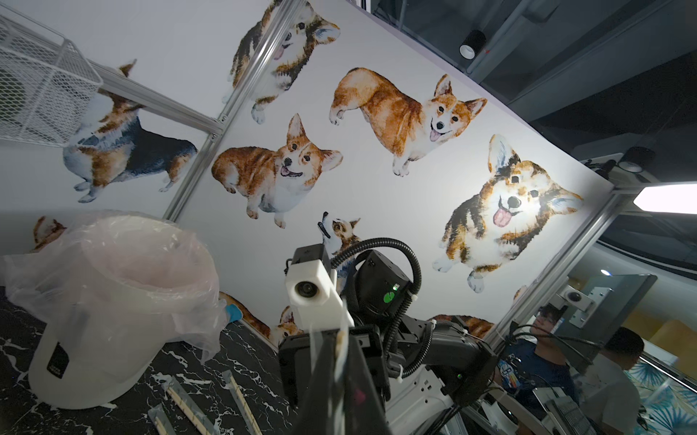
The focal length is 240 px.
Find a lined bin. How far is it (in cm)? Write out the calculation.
Pixel: (113, 301)
Edges: (80, 214), (143, 372)
Span in pixels = √((143 - 80)² + (372 - 214)²) = 170 px
Real span ≈ 23.8 cm
Distance = focal length × real span / span in pixels = 240 × 23.8 / 170 = 33.6 cm
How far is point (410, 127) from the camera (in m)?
0.719
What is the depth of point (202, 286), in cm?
40.0
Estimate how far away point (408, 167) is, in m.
0.724
